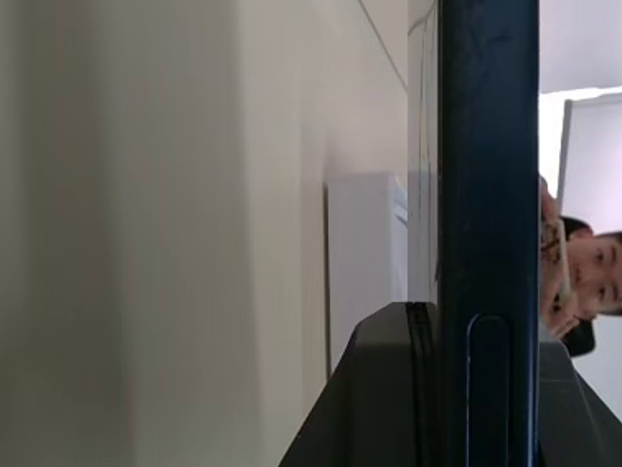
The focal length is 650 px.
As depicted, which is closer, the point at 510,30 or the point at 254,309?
the point at 510,30

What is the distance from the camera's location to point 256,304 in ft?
0.661

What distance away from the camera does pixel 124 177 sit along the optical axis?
14.3cm

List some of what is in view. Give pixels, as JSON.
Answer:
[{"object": "person", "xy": [606, 269]}]

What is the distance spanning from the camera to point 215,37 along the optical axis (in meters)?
0.194

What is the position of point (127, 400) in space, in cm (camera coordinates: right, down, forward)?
(-3.7, 3.4, 13.4)

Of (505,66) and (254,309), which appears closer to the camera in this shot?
(505,66)

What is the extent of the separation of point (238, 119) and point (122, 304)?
0.085 m

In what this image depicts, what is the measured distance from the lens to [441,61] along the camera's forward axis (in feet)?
0.197

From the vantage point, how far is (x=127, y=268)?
0.459ft

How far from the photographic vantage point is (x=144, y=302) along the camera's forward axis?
5.66 inches

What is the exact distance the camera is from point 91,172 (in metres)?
0.133

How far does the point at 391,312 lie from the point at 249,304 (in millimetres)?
110

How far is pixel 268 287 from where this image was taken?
212mm

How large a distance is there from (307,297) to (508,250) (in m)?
0.192

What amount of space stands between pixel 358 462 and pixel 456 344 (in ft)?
0.054

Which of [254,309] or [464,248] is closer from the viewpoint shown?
[464,248]

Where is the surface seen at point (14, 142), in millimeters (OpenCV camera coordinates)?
(-49, -15, 114)
